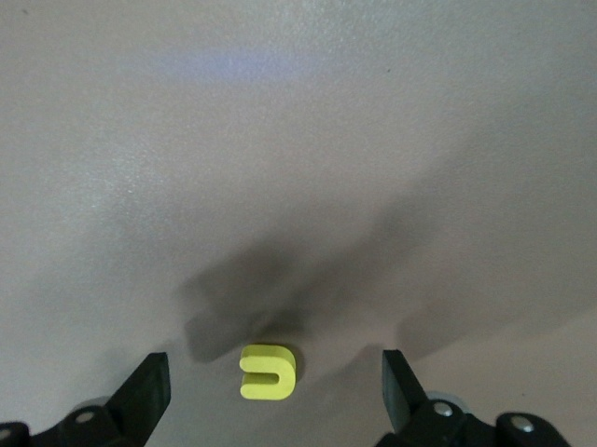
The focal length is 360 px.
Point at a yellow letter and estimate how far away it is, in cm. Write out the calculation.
Position in the image: (267, 371)
Opposite edges: (267, 345), (267, 399)
Span in pixels = 399 − 345 = 54 px
Real span ≈ 2.4 cm
Depth = focal length × real span / span in pixels = 360 × 2.4 / 54 = 16.0 cm
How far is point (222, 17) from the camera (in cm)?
12.1
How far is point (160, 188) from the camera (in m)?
0.139
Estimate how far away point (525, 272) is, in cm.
14.6
